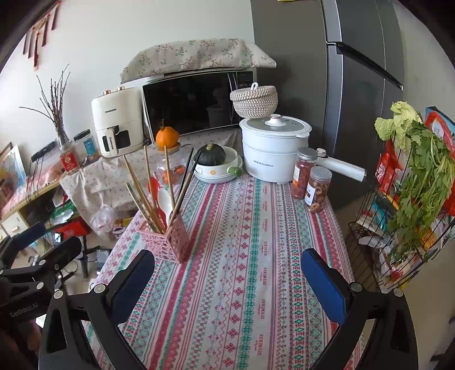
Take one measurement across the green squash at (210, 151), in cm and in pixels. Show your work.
Real size ≈ 7.5 cm
Endpoints: (210, 143), (210, 166)
Apparent size = 166 - 143 = 23 px
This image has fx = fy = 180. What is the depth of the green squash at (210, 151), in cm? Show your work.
Depth = focal length · real size / apparent size = 180 · 7.5 / 23 = 58.7 cm
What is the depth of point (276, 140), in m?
0.451
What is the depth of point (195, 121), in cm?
65.2
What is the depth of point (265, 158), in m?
0.500
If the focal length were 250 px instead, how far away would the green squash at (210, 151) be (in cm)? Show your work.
Depth = focal length · real size / apparent size = 250 · 7.5 / 23 = 81.5 cm
